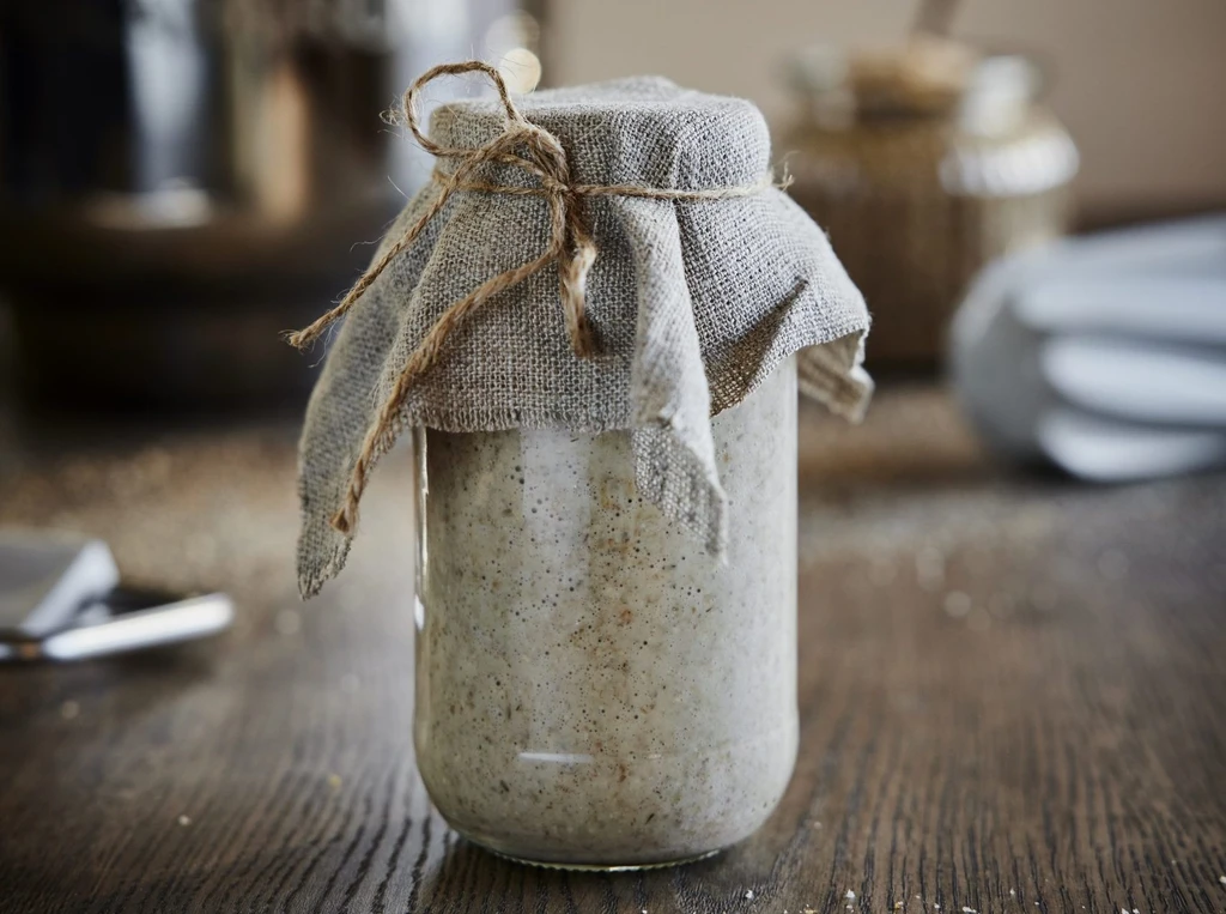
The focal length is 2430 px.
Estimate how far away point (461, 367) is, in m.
0.544
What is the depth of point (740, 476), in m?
0.564
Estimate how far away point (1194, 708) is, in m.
0.714
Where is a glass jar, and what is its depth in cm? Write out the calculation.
Pixel: (606, 642)
Opposite edges: (588, 866), (620, 433)
Apparent size = √((620 - 588)² + (866 - 433)²) = 434 px
Real size ≈ 10.2 cm
Depth = focal length · real size / apparent size = 2430 · 10.2 / 434 = 57.1 cm
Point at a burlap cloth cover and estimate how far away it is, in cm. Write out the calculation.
Pixel: (642, 303)
Opposite edges: (308, 411), (813, 224)
Apparent size = √((813 - 308)² + (411 - 224)²) = 539 px
Real size ≈ 12.1 cm
Depth = focal length · real size / apparent size = 2430 · 12.1 / 539 = 54.6 cm
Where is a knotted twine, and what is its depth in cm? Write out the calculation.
Pixel: (560, 248)
Opposite edges: (333, 524), (564, 149)
Apparent size = √((564 - 333)² + (524 - 149)²) = 440 px
Real size ≈ 9.8 cm
Depth = focal length · real size / apparent size = 2430 · 9.8 / 440 = 54.1 cm
